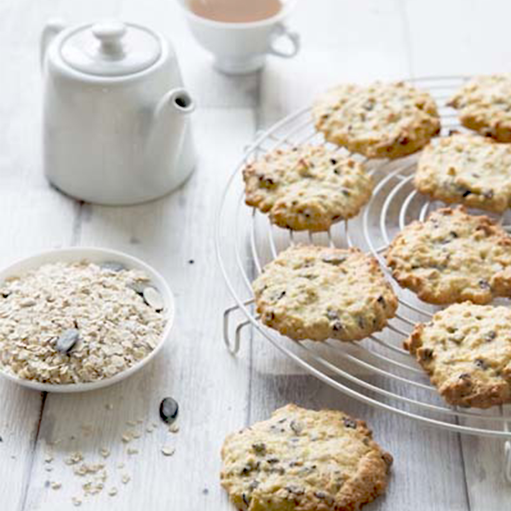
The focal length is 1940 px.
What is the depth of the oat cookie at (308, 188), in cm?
118.3
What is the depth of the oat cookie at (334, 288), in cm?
110.8
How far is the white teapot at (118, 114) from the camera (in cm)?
120.8
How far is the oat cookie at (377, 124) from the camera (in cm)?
123.1
